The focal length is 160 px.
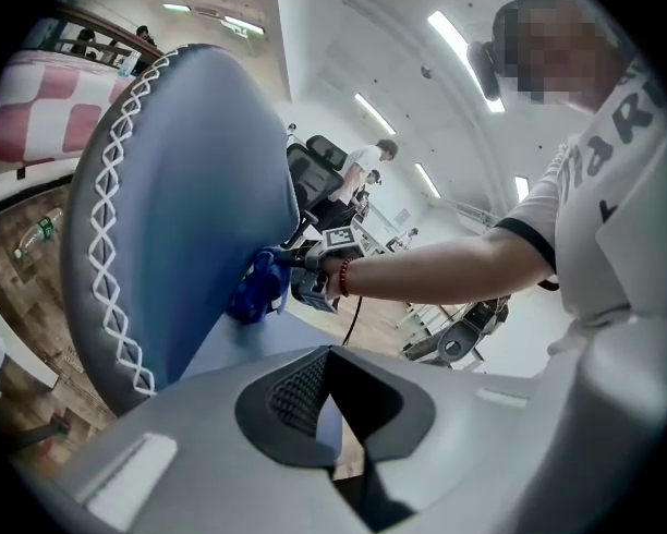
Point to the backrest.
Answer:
[177,208]

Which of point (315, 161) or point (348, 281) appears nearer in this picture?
point (348, 281)

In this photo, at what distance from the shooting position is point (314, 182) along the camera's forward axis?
1.155 metres

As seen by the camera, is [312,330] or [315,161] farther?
[315,161]

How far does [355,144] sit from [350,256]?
16.740 ft

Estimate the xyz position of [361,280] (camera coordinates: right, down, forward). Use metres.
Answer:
(0.045, 0.022, 0.266)

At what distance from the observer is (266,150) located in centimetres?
19.9

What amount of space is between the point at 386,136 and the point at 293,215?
5425 mm

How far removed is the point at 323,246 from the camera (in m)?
0.298

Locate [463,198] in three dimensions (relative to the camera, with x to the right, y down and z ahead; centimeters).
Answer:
(383.7, -199.9, 392.9)

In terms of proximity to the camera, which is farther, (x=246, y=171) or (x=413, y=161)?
(x=413, y=161)

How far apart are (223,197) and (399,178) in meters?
5.811

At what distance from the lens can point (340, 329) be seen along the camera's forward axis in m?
1.477

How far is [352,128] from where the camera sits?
3.744m

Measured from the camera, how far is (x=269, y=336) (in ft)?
1.351

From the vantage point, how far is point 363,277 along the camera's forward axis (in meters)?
0.265

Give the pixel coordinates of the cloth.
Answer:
(259,289)

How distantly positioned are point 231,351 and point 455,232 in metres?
5.901

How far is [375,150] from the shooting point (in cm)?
159.0
